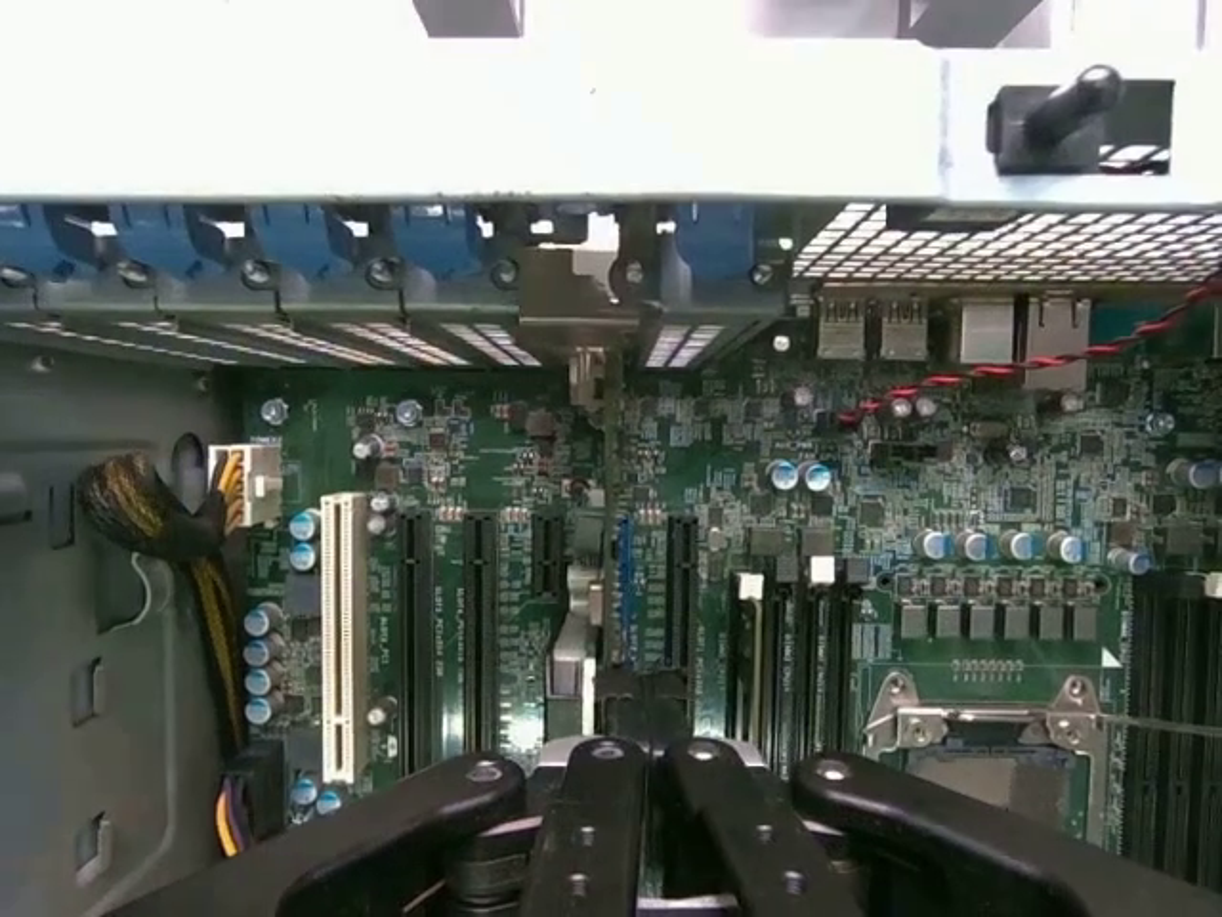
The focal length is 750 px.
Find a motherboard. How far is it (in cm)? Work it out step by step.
Position in the image: (905, 581)
Edge pixels: (250, 556), (1157, 588)
Size in the image = √((1157 − 250)² + (588 − 556)²) = 908 px
True size ≈ 27.8 cm
Distance = focal length × true size ÷ size in the image = 750 × 27.8 ÷ 908 = 23.0 cm
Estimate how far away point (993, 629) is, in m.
0.228
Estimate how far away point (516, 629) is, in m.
0.232
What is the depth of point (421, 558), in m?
0.229
